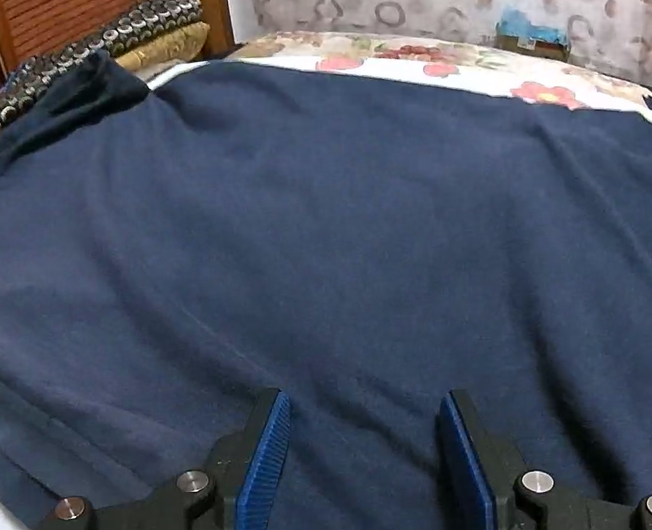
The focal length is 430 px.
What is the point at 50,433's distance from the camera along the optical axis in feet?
0.37

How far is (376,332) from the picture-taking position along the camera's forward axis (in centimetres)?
13.8

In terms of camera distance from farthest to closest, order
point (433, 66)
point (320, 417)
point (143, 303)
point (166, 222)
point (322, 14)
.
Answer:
point (322, 14)
point (433, 66)
point (166, 222)
point (143, 303)
point (320, 417)

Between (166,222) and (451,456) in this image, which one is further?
(166,222)

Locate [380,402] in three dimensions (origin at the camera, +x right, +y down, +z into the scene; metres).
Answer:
(0.015, 0.040, 0.119)

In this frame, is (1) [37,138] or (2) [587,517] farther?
(1) [37,138]

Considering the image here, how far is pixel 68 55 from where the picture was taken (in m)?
0.37

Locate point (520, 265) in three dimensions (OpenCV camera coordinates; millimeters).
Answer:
(68, 0, 141)

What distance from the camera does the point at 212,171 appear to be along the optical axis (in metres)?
0.23

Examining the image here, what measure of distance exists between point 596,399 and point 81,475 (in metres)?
0.16

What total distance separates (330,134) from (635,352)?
7.70 inches

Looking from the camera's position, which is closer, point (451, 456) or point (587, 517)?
point (587, 517)

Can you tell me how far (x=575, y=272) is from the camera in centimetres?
13.2

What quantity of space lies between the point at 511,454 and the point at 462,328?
58mm

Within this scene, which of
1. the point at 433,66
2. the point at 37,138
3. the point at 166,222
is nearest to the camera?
the point at 166,222

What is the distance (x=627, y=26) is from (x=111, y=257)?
215.1 cm

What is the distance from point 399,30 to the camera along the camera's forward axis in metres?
1.89

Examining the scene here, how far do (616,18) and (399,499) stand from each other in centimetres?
214.8

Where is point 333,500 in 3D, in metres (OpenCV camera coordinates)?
(0.001, 0.061, 0.099)

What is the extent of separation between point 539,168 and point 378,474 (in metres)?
0.15

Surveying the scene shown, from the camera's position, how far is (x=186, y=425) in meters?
0.12

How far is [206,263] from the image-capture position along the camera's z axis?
0.571ft

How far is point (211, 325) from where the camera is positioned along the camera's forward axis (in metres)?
0.15
